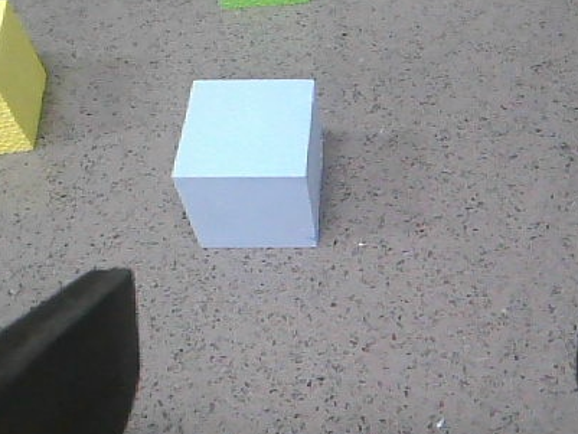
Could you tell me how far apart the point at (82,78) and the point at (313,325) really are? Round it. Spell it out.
twenty-three centimetres
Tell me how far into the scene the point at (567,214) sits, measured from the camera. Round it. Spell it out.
thirty-five centimetres
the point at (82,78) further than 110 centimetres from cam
no
